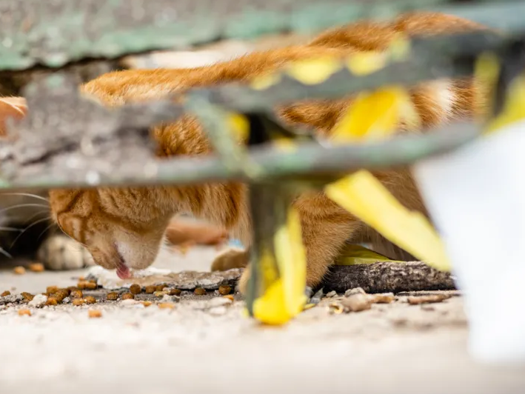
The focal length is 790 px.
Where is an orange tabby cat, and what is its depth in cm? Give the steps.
Position in the image: (225, 204)
Endpoints: (53, 208), (473, 88)
Size in the image = √((473 − 53)² + (208 − 88)²) = 437 px
True size ≈ 34.3 cm
Distance from the camera = focal length × true size / size in the image = 790 × 34.3 / 437 = 62.0 cm
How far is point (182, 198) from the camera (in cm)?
64.9
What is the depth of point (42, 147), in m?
0.467
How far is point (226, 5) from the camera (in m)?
0.440
